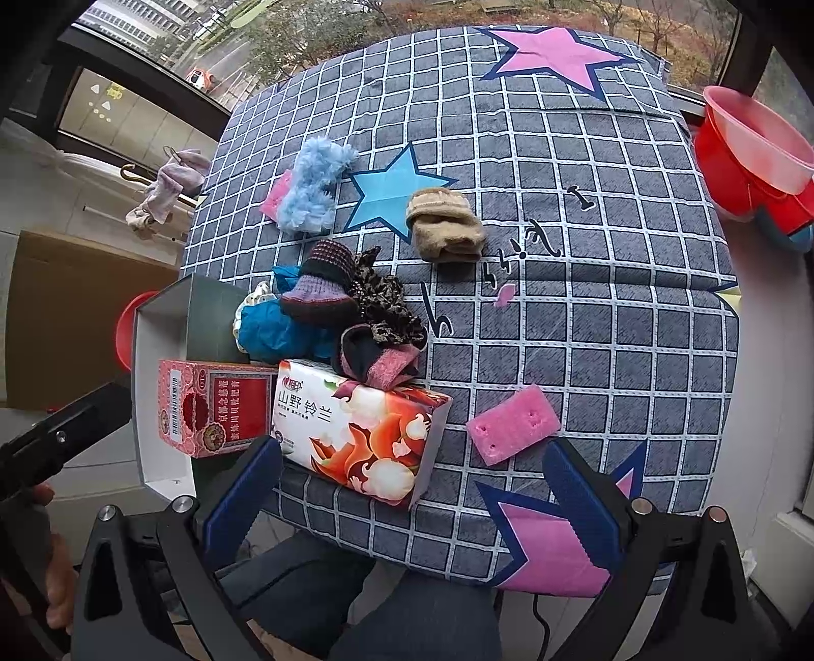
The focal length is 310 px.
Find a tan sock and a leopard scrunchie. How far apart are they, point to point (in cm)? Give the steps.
Tan sock: at (445, 227), depth ~ 25.3 cm
Leopard scrunchie: at (386, 303), depth ~ 24.5 cm
Offset across the image ~ 8.3 cm
Depth offset = 25.3 - 24.5 = 0.8 cm
Total distance = sqrt(offset across the image**2 + depth offset**2) = sqrt(8.3**2 + 0.8**2) = 8.3 cm
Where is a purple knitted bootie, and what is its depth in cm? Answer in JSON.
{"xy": [321, 289], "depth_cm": 24.5}
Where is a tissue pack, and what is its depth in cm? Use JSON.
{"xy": [356, 434], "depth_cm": 23.8}
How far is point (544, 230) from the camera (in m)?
0.259
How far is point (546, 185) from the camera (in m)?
0.261
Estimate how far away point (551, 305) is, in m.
0.254
